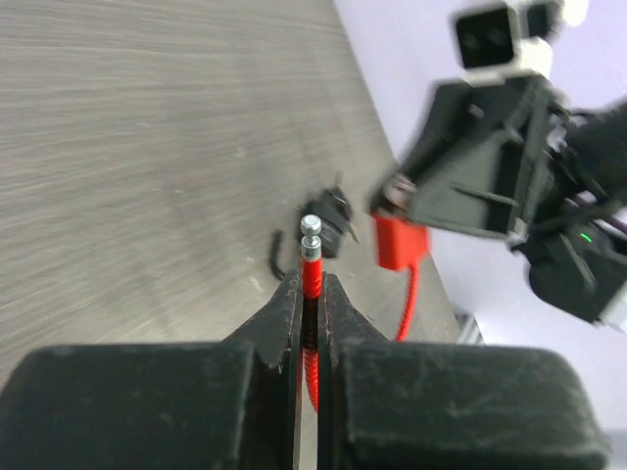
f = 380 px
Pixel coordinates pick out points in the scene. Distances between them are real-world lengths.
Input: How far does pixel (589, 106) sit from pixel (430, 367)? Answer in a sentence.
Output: That's roughly 25.7 inches.
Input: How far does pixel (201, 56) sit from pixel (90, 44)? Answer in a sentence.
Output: That's roughly 4.3 inches.
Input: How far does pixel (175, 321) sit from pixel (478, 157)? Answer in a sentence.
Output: That's roughly 9.8 inches.
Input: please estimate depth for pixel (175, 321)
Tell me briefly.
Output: Depth: 12.0 inches.
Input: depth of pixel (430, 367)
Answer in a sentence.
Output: Pixel (430, 367) sits about 1.3 inches away.
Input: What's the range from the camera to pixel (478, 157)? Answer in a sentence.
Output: The depth is 8.5 inches.
